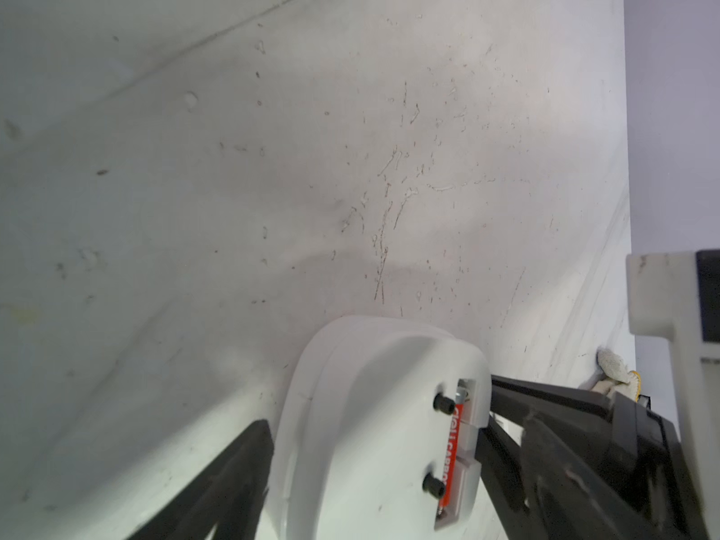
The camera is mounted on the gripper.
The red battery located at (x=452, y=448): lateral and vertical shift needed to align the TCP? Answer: right 0.022 m, then down 0.038 m
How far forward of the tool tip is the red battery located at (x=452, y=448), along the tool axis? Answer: 0.022 m
